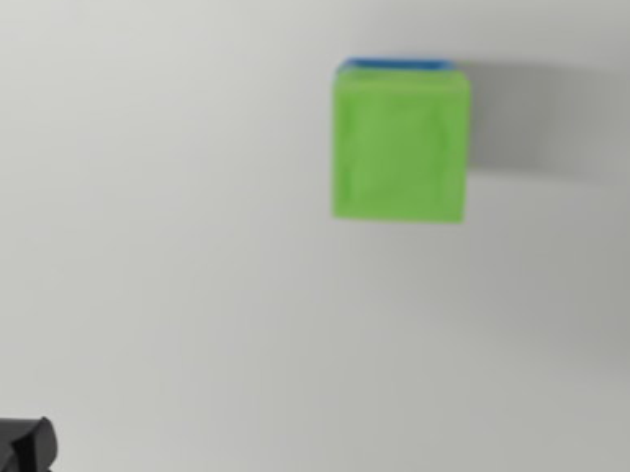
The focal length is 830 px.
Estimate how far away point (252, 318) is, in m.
0.460
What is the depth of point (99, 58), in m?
0.422
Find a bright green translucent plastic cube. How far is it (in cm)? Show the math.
Pixel: (400, 113)
Edge pixels: (334, 138), (466, 143)
Size in pixels = sqrt((466 - 334)^2 + (143 - 138)^2) = 132 px
Physical size: about 5.2 cm
Distance = focal length * physical size / size in pixels = 830 * 5.2 / 132 = 32.7 cm
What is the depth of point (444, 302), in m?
0.456
